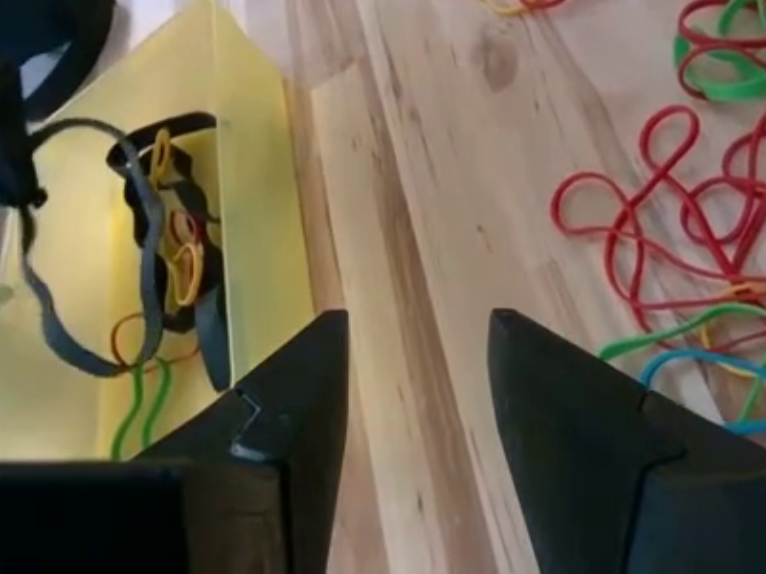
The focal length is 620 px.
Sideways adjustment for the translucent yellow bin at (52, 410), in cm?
About 19.6 cm left.
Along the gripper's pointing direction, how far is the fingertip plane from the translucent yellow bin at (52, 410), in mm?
Roughly 202 mm.
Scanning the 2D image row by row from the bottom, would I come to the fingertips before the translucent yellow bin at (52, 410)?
No.
